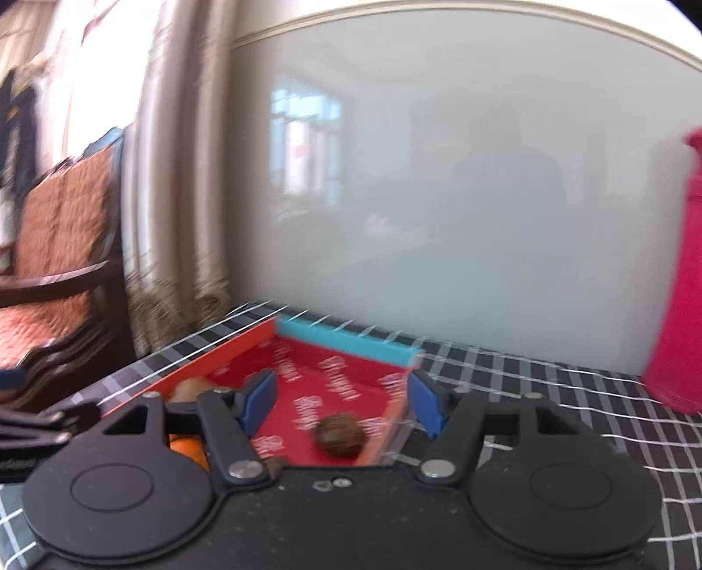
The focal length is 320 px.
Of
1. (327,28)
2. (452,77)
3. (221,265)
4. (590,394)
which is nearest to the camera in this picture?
(590,394)

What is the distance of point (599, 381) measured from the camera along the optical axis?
0.332 m

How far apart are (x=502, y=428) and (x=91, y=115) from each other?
1.716 meters

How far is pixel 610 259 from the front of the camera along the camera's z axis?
345 mm

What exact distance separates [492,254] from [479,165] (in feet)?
0.421

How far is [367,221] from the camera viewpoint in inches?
19.56

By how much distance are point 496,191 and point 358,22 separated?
36.6 centimetres

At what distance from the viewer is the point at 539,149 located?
35.6 centimetres

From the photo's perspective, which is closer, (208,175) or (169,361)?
(169,361)

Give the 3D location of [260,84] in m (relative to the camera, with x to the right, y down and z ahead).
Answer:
(-0.158, -0.407, 0.508)

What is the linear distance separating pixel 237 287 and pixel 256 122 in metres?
0.333

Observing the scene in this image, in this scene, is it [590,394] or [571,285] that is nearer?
[590,394]

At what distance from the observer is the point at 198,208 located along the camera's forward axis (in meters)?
0.534

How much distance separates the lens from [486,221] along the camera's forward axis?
0.418 metres

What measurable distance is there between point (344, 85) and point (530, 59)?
0.298 m

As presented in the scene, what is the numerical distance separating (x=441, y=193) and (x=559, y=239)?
18.3cm

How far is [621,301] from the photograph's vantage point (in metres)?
0.348

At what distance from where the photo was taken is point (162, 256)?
522mm

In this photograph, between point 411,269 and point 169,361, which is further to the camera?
point 411,269

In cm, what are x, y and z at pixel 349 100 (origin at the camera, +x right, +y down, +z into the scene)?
(0.9, -31.8, 45.2)

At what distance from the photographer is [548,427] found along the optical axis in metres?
0.072

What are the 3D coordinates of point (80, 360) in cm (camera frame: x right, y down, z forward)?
(-57.5, 13.3, 53.2)

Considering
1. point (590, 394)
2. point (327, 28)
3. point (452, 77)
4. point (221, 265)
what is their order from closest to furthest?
point (590, 394) < point (452, 77) < point (327, 28) < point (221, 265)
